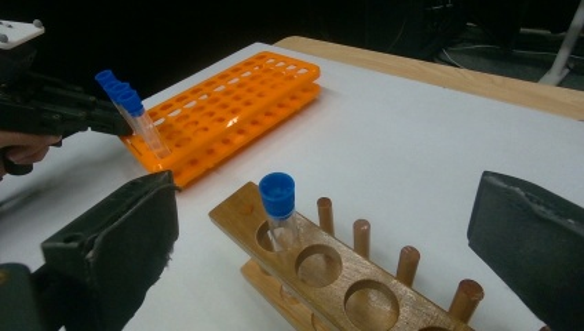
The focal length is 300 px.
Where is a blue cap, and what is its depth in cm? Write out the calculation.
Position in the image: (276, 182)
Edge pixels: (276, 173), (276, 218)
Size in pixels = 218 − 173 = 45 px
Physical size ≈ 2.1 cm
Depth = focal length × physical size ÷ size in pixels = 300 × 2.1 ÷ 45 = 14.0 cm
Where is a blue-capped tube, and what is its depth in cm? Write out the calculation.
Position in the image: (128, 99)
Edge pixels: (123, 91), (163, 156)
Size in pixels = √((163 − 123)² + (156 − 91)²) = 76 px
Physical size ≈ 7.0 cm
Depth = focal length × physical size ÷ size in pixels = 300 × 7.0 ÷ 76 = 27.6 cm
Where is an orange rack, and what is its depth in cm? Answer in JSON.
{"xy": [215, 116], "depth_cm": 34.4}
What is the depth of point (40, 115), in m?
0.279
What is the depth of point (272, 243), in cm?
16.1
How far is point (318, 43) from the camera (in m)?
0.619
